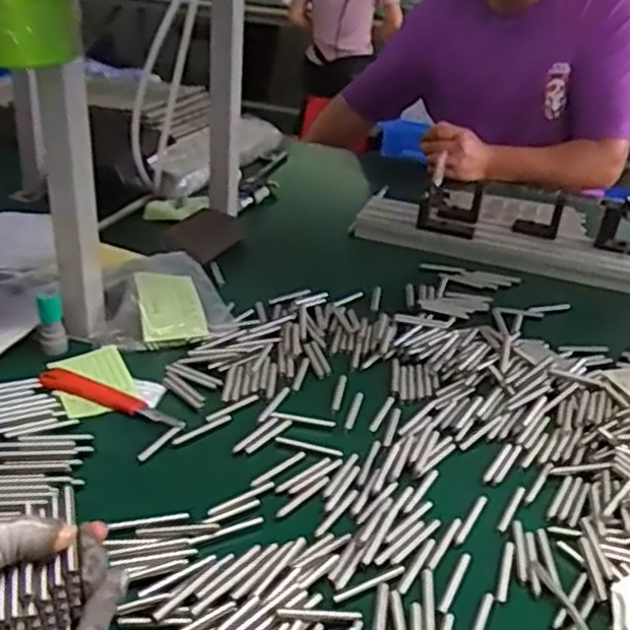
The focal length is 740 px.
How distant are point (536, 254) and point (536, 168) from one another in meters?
0.37

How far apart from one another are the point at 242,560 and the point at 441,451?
8.37 inches

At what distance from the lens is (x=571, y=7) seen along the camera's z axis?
131.8 centimetres

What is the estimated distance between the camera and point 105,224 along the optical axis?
3.370ft

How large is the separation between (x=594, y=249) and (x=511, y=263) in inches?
4.94

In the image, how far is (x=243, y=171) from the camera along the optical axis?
1240 millimetres

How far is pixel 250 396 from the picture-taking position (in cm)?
68.2

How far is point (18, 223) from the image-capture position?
37.48 inches

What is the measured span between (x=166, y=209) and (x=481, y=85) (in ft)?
2.43

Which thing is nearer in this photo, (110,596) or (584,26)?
(110,596)

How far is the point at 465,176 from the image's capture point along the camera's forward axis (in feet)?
4.16

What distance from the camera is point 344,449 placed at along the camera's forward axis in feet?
2.06

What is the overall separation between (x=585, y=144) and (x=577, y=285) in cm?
43.5

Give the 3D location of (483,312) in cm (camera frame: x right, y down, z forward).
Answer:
(19.8, -0.3, 86.2)

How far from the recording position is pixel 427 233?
100.9 cm

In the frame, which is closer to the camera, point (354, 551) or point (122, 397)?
point (354, 551)

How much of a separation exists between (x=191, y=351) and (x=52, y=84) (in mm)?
683

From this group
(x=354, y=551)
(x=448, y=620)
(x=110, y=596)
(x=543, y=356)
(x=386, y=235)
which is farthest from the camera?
(x=386, y=235)

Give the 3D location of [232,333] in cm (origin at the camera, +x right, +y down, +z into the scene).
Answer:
(-8.6, 2.0, 77.1)

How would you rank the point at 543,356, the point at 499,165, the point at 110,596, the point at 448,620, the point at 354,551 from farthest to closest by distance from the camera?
1. the point at 499,165
2. the point at 543,356
3. the point at 354,551
4. the point at 448,620
5. the point at 110,596

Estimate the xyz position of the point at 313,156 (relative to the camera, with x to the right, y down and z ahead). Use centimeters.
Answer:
(-0.2, -29.1, 135.8)

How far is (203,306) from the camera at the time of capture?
0.79 metres
